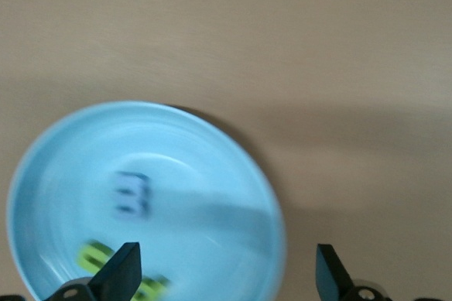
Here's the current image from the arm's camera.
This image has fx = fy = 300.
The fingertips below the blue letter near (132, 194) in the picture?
yes

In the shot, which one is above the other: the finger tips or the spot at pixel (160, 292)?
the finger tips

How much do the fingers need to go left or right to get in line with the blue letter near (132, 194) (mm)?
left by 77

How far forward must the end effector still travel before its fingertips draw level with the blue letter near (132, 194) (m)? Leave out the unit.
0.066

